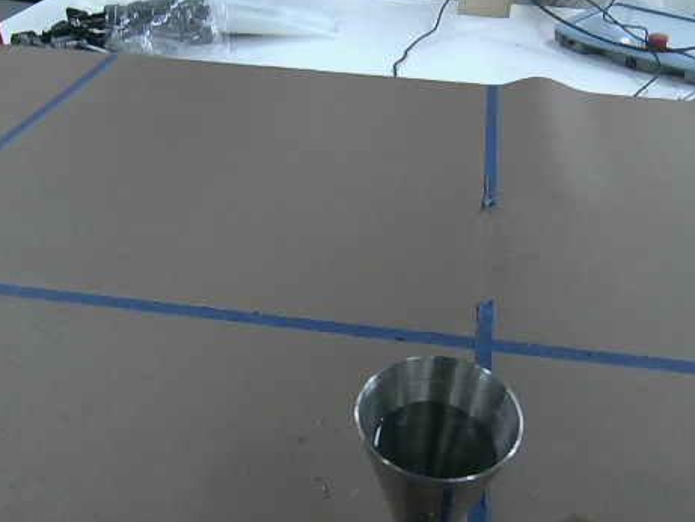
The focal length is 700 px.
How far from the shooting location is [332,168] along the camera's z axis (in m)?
0.569

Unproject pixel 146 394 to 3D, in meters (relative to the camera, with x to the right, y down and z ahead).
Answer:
(-0.103, 0.069, 0.363)

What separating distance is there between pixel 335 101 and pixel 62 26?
0.536 metres

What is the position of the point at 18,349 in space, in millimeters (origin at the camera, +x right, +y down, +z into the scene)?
(-180, 49, 392)

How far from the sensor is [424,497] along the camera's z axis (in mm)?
185

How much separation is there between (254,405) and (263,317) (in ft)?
0.229

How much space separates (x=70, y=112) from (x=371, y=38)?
0.627m

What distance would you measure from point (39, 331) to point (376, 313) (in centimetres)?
19.1

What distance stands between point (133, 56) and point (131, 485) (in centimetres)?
56.8

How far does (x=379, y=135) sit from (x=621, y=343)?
30.4cm

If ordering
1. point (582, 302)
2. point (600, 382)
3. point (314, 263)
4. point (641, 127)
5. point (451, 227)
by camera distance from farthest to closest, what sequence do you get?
point (641, 127) → point (451, 227) → point (314, 263) → point (582, 302) → point (600, 382)

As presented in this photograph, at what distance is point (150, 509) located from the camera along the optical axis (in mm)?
305

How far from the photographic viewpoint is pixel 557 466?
0.323 m

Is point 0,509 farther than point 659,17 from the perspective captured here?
No

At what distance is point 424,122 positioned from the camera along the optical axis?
641 mm

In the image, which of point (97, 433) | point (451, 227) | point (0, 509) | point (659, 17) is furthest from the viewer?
point (659, 17)

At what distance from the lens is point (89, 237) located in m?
0.483

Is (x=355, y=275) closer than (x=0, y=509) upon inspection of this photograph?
No

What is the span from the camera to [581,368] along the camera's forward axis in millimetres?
378

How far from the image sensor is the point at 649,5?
4.393 ft

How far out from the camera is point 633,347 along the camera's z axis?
0.392 m

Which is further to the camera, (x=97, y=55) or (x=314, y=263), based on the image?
(x=97, y=55)

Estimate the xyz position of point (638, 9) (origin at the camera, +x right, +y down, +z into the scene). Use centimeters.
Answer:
(49.7, -42.9, 119.7)
